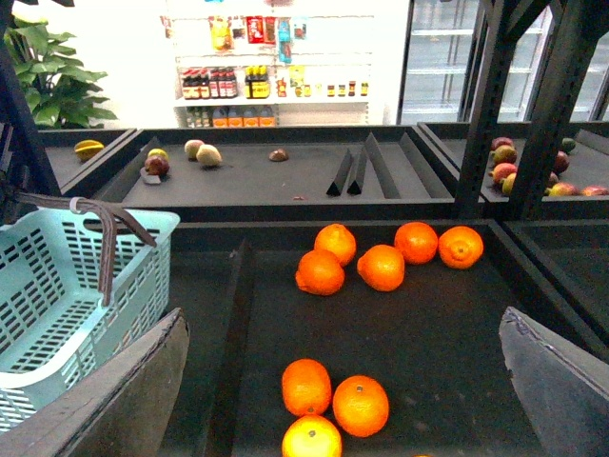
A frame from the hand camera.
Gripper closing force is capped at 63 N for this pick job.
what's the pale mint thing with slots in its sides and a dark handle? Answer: a shopping basket
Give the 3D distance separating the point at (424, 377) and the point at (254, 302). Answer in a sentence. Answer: The point at (424, 377) and the point at (254, 302) sit about 34.4 cm from each other.
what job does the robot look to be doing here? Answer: picking produce from a store display
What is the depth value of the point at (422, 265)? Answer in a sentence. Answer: The camera's distance to the point at (422, 265) comes out to 84.8 cm.
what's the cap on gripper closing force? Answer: The gripper closing force is capped at 63 N.
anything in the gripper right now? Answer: no, it looks empty
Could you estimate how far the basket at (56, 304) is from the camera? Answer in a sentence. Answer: The basket at (56, 304) has a depth from the camera of 72.8 cm.
